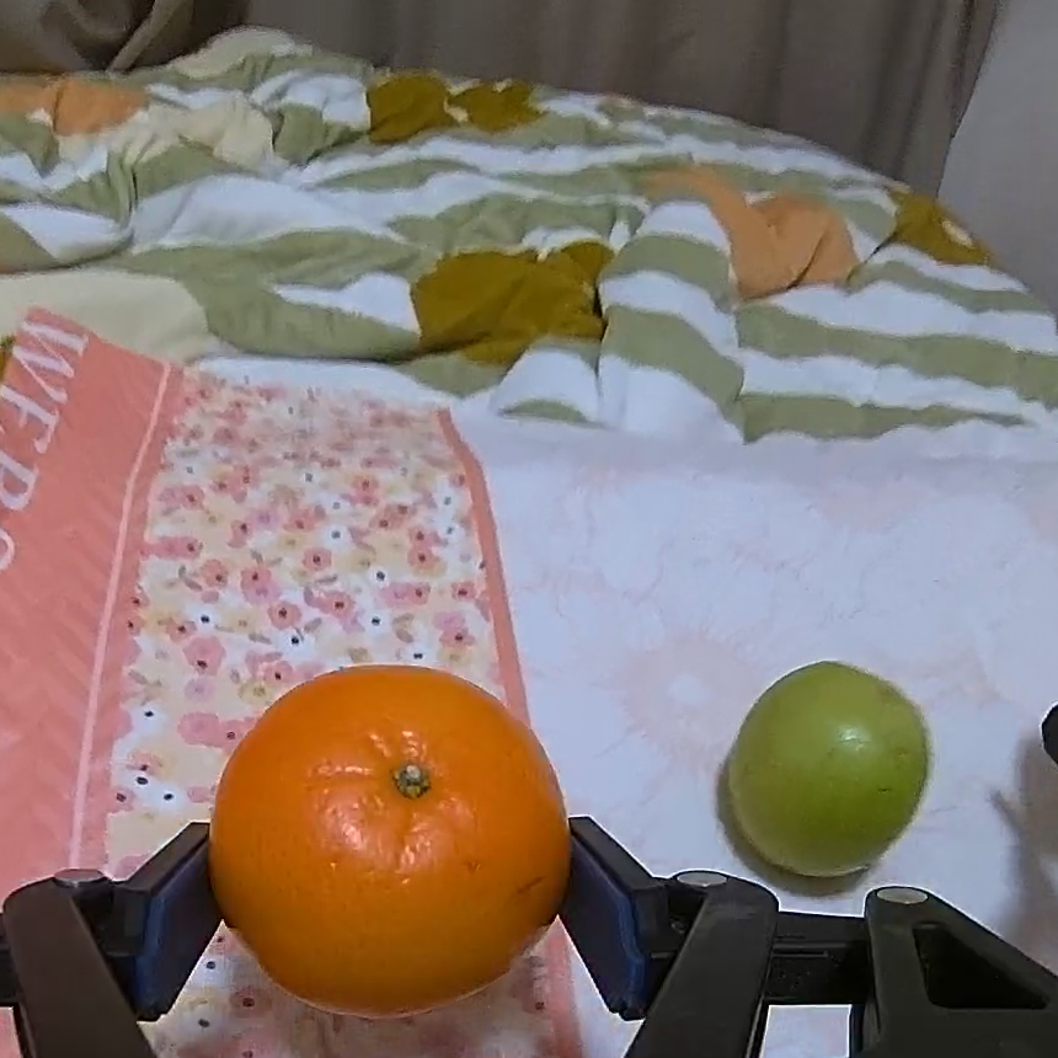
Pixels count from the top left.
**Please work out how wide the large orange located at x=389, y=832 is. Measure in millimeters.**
54

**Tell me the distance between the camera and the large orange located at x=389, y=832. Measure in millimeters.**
123

